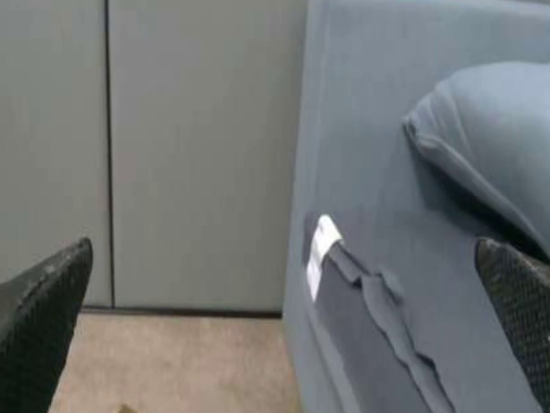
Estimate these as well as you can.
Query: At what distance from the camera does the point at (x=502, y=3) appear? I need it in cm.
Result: About 85.2cm
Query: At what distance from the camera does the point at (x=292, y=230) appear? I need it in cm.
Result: About 92.9cm
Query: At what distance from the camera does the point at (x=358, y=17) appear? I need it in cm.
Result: About 78.7cm
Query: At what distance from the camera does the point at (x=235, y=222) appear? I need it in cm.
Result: About 99.8cm
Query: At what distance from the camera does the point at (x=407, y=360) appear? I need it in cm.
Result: About 40.9cm
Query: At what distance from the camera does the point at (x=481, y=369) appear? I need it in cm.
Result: About 37.3cm
